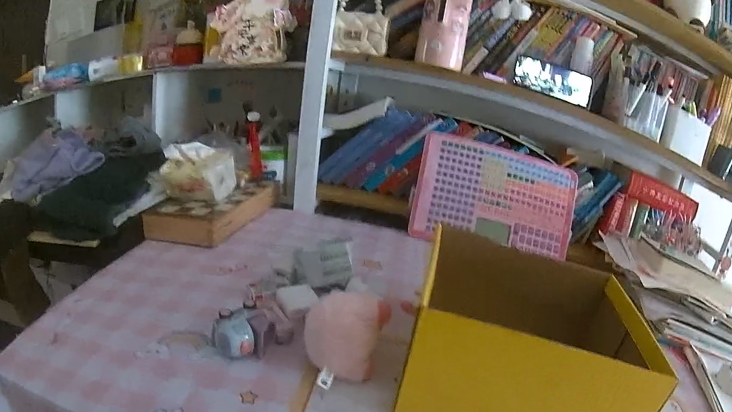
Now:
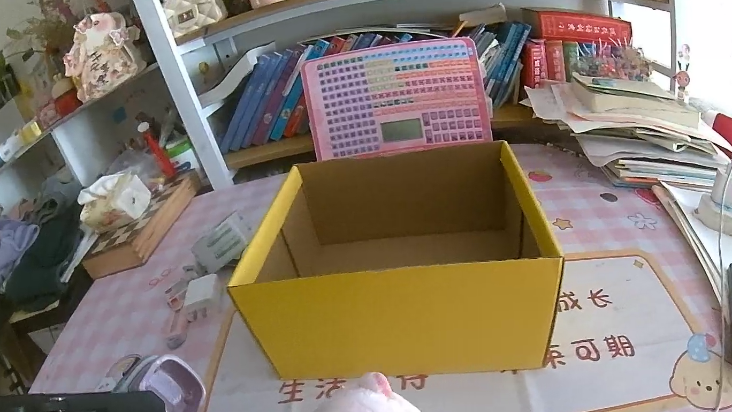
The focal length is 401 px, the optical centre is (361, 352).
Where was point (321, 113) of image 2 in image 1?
[430, 184]
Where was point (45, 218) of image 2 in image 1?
[115, 153]
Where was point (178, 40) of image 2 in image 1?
[332, 53]
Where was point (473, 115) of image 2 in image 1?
[555, 241]
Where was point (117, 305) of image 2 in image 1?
[176, 274]
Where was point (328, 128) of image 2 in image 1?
[430, 201]
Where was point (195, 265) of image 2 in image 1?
[289, 272]
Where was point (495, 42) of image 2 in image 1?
[591, 184]
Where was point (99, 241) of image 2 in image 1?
[166, 203]
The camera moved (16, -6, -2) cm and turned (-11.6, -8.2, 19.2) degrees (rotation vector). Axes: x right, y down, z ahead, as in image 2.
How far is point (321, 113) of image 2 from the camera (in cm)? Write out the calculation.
Match in image 1: (430, 184)
Lens distortion: too large to triangulate
Depth ≈ 62.8 cm
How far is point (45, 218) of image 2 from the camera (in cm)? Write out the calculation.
Match in image 1: (115, 153)
Lens distortion: too large to triangulate
Depth ≈ 63.6 cm
